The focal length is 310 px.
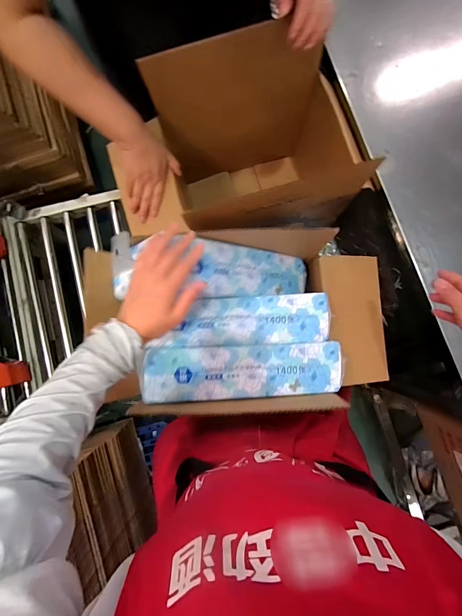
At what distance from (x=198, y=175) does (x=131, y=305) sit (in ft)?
2.316

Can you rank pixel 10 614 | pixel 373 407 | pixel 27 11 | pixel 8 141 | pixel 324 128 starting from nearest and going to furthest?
pixel 10 614
pixel 27 11
pixel 324 128
pixel 8 141
pixel 373 407

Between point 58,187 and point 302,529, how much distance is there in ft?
4.804

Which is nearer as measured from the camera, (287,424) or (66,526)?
(66,526)

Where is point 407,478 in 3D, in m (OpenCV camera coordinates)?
(0.762, 0.733, 1.353)

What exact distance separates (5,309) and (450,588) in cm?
118.2

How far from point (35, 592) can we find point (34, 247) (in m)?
1.072

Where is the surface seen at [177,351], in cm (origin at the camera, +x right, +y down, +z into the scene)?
(-9.0, 7.3, 53.3)

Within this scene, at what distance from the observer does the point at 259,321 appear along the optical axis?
22.48 inches

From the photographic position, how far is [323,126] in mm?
693

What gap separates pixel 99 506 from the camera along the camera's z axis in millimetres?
867

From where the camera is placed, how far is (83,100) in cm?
52.2

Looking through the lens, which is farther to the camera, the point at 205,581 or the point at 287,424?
the point at 287,424

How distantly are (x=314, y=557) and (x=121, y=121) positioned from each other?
0.658m

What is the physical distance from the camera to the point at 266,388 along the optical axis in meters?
0.541

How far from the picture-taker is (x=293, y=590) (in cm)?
20.4

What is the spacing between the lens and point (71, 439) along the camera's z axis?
0.344m

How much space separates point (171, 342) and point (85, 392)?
9.04 inches

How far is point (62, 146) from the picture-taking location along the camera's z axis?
1146 mm

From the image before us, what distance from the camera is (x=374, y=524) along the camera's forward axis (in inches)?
9.71

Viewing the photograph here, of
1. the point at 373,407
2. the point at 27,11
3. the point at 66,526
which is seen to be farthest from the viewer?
the point at 373,407

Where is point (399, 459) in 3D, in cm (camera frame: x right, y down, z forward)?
(72.6, 65.5, 135.6)

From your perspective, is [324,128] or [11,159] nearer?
[324,128]
